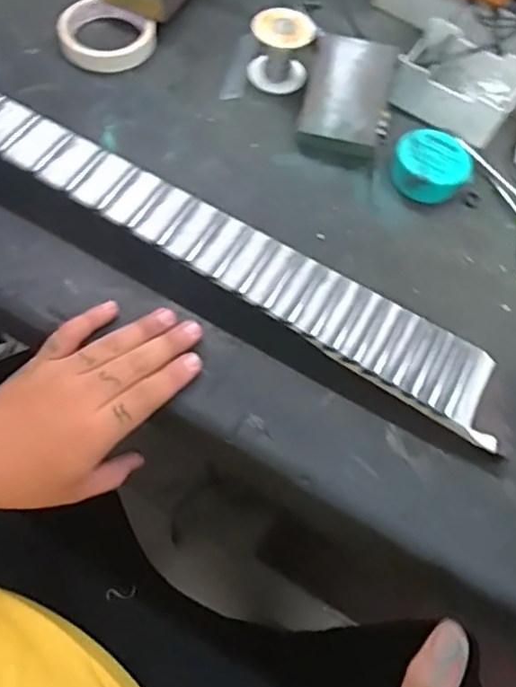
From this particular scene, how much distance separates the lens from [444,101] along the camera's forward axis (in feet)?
1.836

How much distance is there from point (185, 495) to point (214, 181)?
71.4 cm

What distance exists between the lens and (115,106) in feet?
1.797

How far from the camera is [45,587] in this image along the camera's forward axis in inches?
21.73

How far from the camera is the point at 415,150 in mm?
525

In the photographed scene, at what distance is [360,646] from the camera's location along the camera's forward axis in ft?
1.871

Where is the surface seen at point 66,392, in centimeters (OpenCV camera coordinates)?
(-12.9, 3.3, 40.3)

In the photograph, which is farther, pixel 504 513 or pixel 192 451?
pixel 192 451

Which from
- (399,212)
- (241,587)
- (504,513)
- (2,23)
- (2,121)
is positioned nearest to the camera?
(504,513)

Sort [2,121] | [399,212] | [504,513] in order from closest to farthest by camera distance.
[504,513], [2,121], [399,212]

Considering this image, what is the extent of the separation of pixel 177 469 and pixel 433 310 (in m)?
0.711

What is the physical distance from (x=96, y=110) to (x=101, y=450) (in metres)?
0.323

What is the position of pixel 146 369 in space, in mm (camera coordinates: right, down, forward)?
(-80, 19, 433)

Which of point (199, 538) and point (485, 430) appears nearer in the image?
point (485, 430)

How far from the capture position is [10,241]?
482 mm

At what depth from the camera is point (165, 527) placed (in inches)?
43.48

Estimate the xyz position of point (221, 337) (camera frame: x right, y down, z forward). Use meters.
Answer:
(-0.028, -0.005, 0.463)

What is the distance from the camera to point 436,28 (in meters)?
0.573

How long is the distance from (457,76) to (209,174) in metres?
0.260

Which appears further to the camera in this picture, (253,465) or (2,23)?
(253,465)

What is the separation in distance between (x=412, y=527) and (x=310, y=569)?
0.681 m

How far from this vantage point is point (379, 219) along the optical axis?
0.522 meters

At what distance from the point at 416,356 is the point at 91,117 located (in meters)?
0.362
